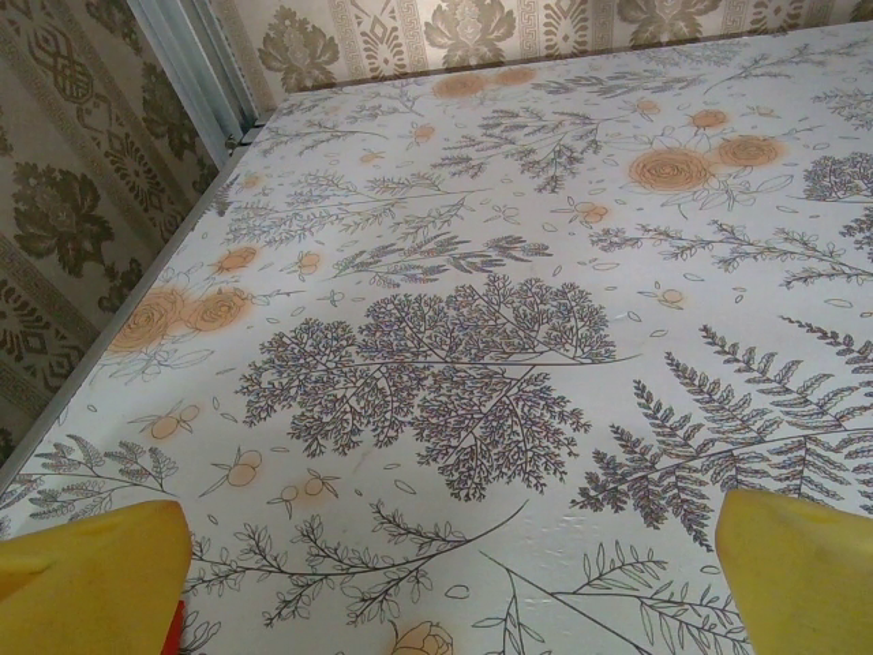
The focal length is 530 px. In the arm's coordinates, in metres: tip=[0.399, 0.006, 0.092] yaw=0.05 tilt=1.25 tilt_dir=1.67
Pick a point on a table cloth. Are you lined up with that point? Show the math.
Table cloth: at (450, 381)
Going straight down, the gripper lands at: (495, 644)
Error right in the picture ≈ -0.009 m
Error up in the picture ≈ 0.092 m
Picture right, in the arm's axes = (cos(yaw), sin(yaw)) = (cos(0.05), sin(0.05)) = (0.999, 0.050)
Picture up, in the arm's axes = (-sin(yaw), cos(yaw)) = (-0.050, 0.999)
Move = error right × picture right + error up × picture up = -0.009 × (0.999, 0.050) + 0.092 × (-0.050, 0.999) = (-0.014, 0.091) m
New position = tip + move = (0.399, 0.006) + (-0.014, 0.091) = (0.385, 0.097) m
Distance to move = √((-0.014)² + 0.091²) = 0.092 m
Lined up (within 0.02 m)? 0.092 ≥ 0.02, so no
